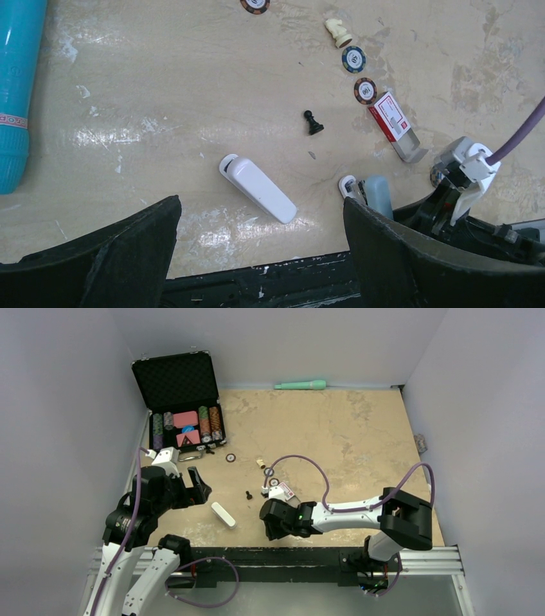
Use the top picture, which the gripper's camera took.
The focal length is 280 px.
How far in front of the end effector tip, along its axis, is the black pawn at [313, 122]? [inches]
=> Approx. 7.8 inches
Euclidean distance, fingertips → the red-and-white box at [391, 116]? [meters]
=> Approx. 0.327 meters
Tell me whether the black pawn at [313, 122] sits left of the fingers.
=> No
